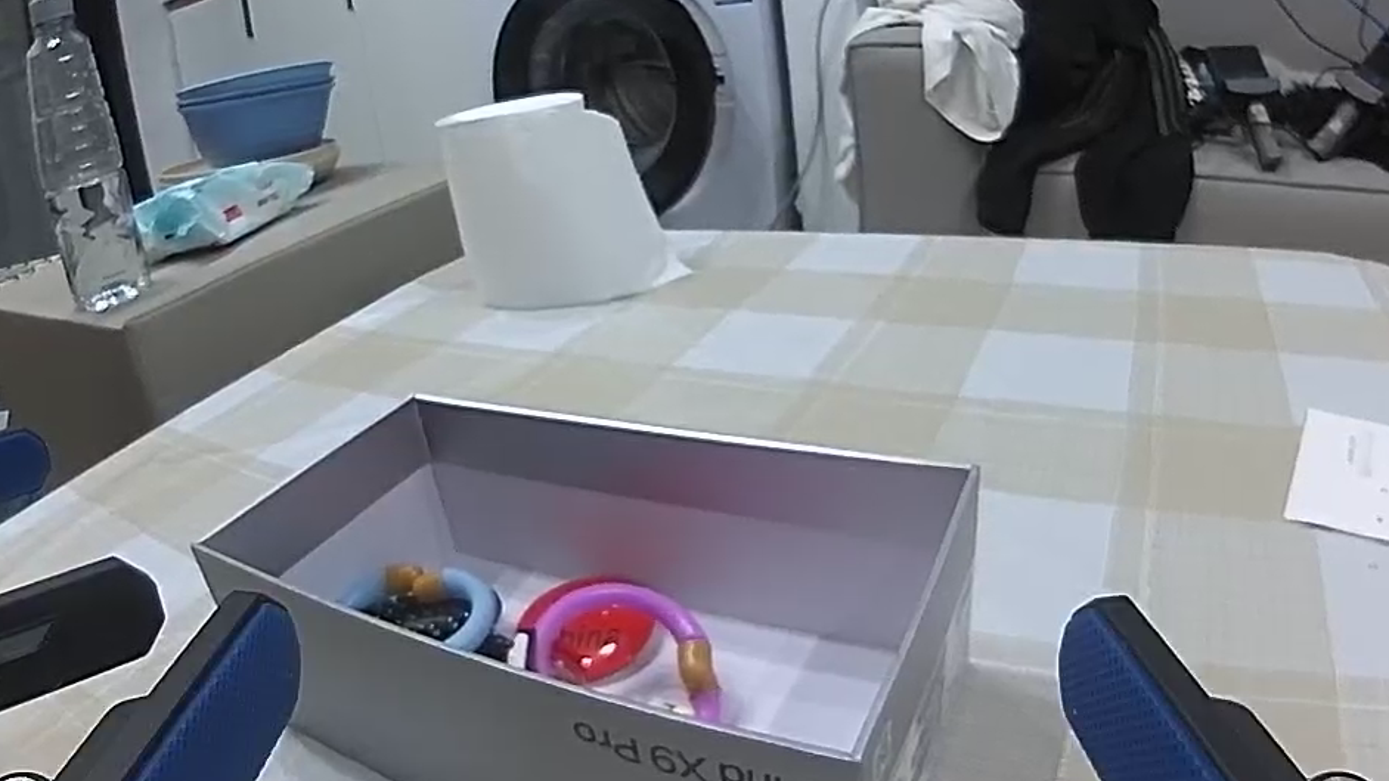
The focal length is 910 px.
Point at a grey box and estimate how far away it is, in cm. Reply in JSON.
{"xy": [825, 567], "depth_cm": 23.9}
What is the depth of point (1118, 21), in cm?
120.5
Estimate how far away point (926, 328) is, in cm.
45.4
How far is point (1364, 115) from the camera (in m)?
0.959
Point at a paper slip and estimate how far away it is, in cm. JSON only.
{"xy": [1351, 482], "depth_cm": 26.9}
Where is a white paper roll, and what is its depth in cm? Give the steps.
Location: (555, 214)
Edges: (458, 224), (639, 181)
Apparent size = sqrt((639 - 458)^2 + (224 - 181)^2) = 186 px
Real size ≈ 11.6 cm
Distance from the camera = focal length * real size / apparent size = 910 * 11.6 / 186 = 56.8 cm
